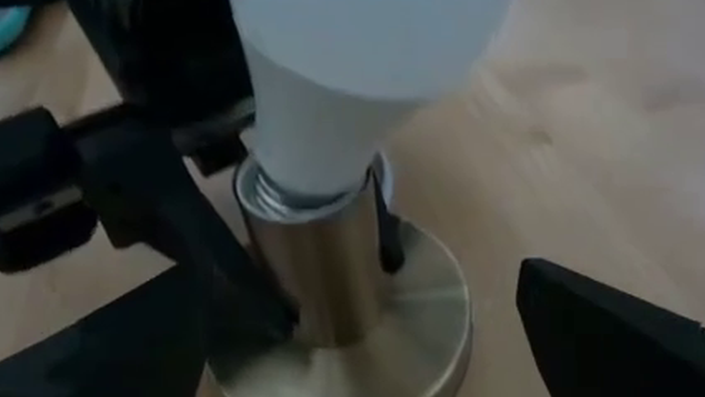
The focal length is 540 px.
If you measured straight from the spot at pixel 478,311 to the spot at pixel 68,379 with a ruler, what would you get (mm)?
166
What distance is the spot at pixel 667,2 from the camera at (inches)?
13.3
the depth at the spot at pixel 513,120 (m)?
0.279
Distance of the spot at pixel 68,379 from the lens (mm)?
60
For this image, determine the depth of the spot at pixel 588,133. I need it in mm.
265
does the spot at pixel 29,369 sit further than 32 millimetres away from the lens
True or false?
True
